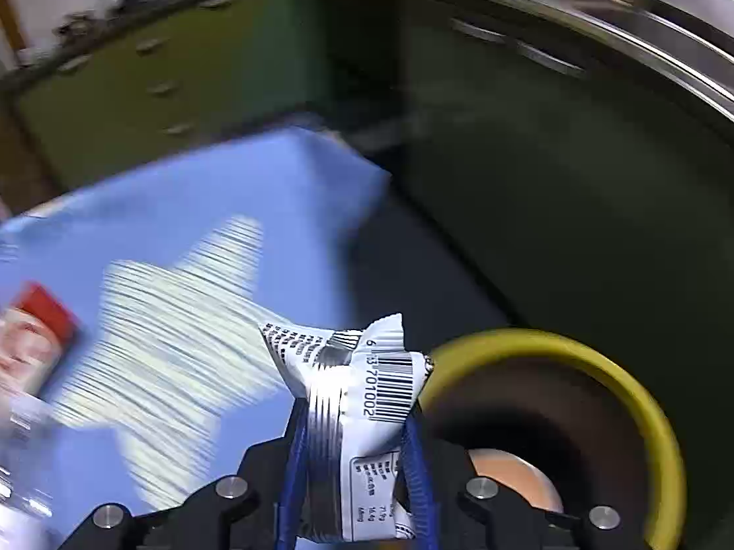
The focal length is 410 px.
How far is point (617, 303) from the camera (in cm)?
63.3
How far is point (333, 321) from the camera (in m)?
0.266
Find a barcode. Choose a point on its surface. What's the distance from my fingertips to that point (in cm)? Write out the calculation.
Where the fingertips would meet: pixel (358, 423), depth ≈ 12.9 cm
Barcode: pixel (393, 387), depth ≈ 11.1 cm
Forward = object depth - fingertip depth = 11.1 - 12.9 = -1.8 cm
Right of the fingertips ≈ 0.9 cm
Down from the fingertips ≈ -1.6 cm
Straight-line distance = √(forward² + right² + down²) = √((-1.8)² + 0.9² + (-1.6)²) = 2.6 cm
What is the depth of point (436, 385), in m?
0.284
